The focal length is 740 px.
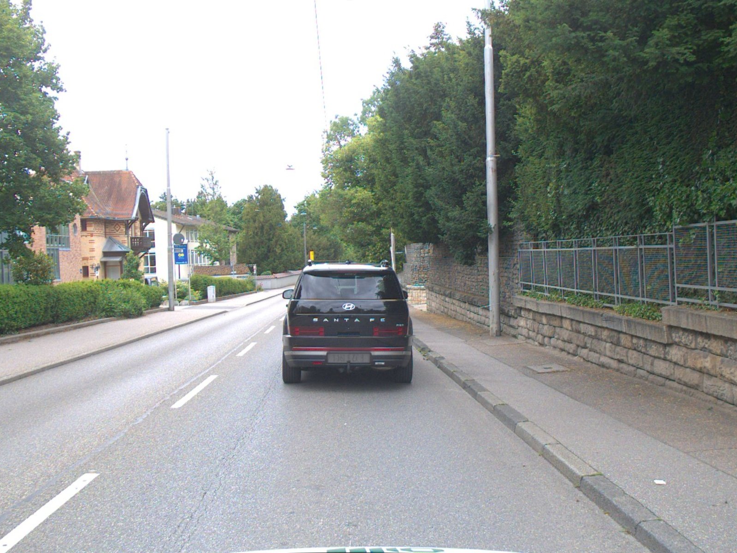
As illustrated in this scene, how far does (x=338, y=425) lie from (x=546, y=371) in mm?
4303

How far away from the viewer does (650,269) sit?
31.2ft

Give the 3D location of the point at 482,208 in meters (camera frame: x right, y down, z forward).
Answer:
(2.56, -1.46, 16.77)

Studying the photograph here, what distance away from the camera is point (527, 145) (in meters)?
14.7

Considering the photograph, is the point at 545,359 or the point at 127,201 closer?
the point at 545,359

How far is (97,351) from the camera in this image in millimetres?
17481

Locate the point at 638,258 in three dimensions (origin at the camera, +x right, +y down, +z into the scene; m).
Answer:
(3.66, -0.23, 10.21)

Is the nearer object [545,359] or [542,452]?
[542,452]

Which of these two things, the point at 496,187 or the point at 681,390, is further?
the point at 496,187

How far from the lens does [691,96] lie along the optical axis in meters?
8.10

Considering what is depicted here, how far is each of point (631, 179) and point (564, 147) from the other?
3.31 meters

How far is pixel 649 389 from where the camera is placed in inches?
351

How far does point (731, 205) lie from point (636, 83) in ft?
4.81

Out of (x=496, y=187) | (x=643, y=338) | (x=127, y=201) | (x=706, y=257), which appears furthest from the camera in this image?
(x=127, y=201)

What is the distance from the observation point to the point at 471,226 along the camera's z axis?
17.1m

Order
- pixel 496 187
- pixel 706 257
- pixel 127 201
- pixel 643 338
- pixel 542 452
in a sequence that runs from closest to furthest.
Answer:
pixel 542 452
pixel 706 257
pixel 643 338
pixel 496 187
pixel 127 201

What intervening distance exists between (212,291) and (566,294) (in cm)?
3966

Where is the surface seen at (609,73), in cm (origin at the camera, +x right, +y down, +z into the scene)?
(236, -190, 735)

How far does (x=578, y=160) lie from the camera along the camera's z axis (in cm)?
1172

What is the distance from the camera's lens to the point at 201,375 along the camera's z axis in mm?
12064

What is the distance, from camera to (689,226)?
8.28 meters

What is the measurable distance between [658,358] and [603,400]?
3.89 feet

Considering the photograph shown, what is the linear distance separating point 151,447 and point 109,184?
205ft
